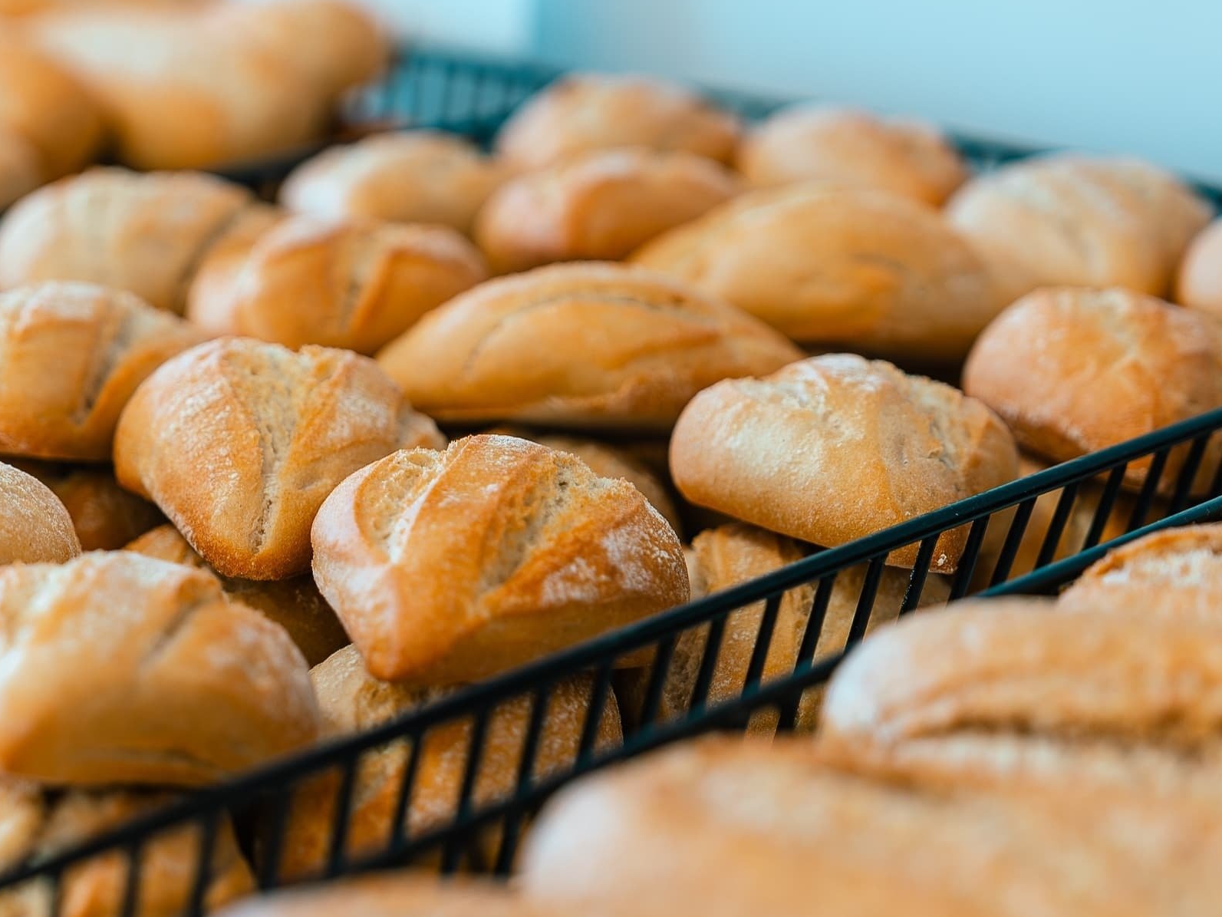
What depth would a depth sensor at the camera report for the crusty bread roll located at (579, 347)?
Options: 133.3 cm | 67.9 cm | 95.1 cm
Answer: 67.9 cm
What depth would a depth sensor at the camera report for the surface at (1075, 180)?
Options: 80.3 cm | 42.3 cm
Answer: 80.3 cm
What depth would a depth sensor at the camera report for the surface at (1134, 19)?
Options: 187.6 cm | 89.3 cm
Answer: 89.3 cm
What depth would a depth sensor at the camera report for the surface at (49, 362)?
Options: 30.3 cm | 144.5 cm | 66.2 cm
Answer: 66.2 cm
